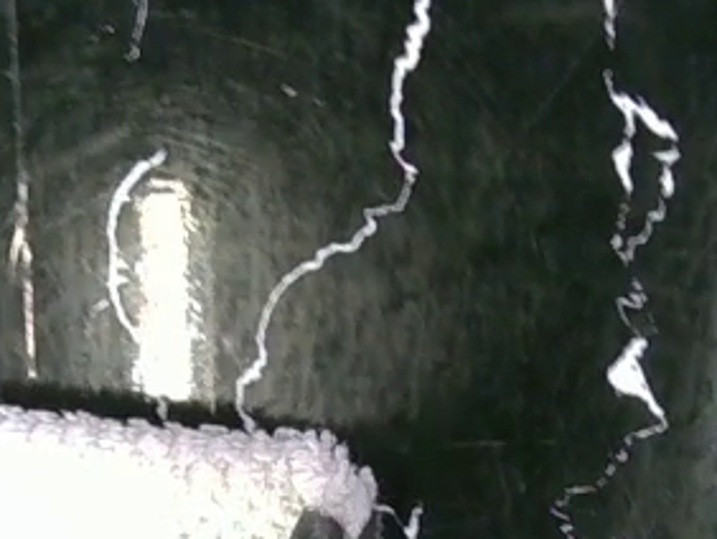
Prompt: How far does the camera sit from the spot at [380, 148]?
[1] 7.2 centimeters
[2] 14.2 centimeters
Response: [2]

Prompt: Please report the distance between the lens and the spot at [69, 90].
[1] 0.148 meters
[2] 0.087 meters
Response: [1]

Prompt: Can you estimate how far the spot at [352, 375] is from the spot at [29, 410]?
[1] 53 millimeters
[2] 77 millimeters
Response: [1]

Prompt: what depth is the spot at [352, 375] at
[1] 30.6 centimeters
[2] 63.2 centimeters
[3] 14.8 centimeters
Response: [3]

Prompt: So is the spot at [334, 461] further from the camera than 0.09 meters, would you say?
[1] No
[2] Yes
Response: [2]

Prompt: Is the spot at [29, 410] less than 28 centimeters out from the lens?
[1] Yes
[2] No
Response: [1]

